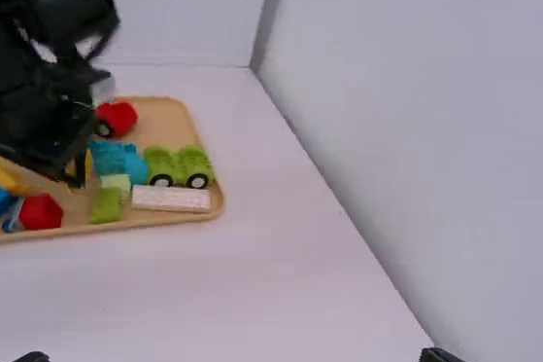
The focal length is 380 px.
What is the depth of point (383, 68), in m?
0.488
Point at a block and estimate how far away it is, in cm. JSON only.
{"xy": [149, 198], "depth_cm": 46.8}
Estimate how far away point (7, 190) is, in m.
0.414
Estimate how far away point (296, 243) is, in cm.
49.1
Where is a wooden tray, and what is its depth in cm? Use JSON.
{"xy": [166, 125], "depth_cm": 59.2}
